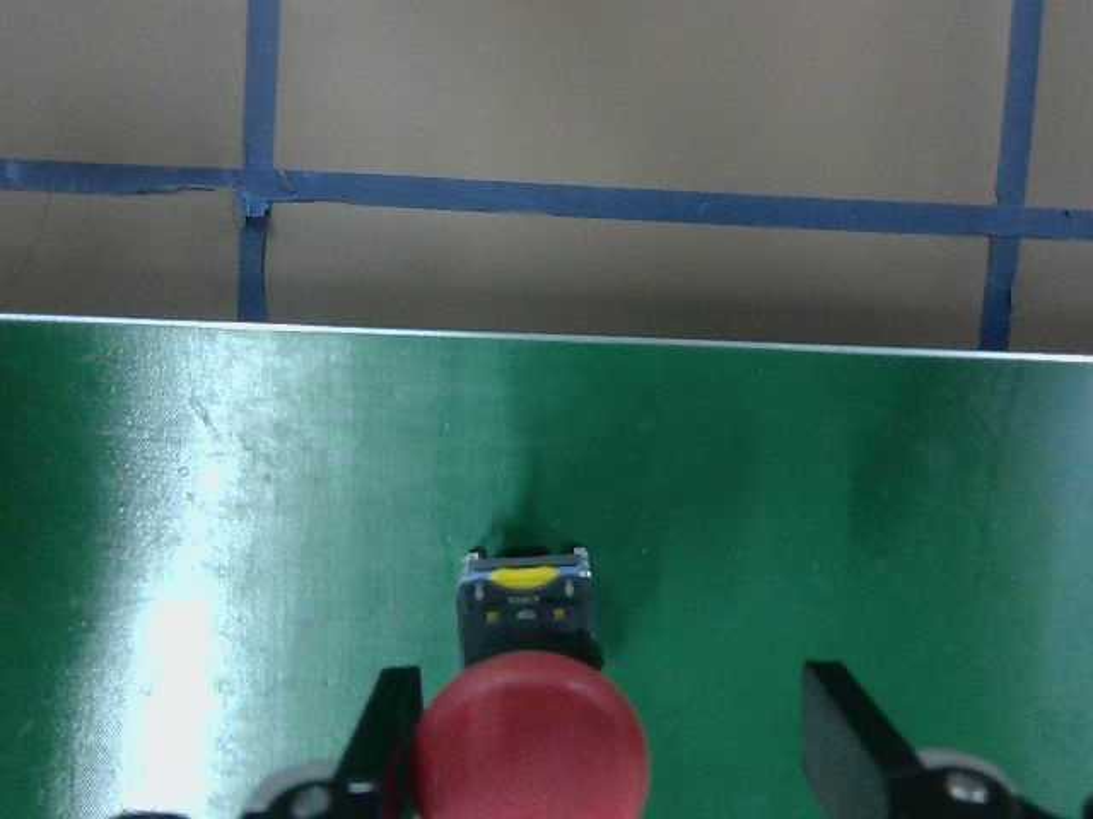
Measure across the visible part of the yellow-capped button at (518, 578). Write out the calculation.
Physical size ≈ 1.5 cm
Edges: (489, 578), (555, 578)
Size in pixels = 555 - 489 = 66 px
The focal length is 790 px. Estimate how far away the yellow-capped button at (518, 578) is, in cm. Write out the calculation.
Distance from the camera = focal length × physical size / size in pixels = 790 × 1.5 / 66 = 18.0 cm
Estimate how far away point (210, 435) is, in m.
0.195
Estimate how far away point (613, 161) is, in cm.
25.6
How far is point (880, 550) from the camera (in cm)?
20.0
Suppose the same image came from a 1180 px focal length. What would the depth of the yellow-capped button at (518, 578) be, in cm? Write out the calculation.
Distance from the camera = focal length × physical size / size in pixels = 1180 × 1.5 / 66 = 26.8 cm
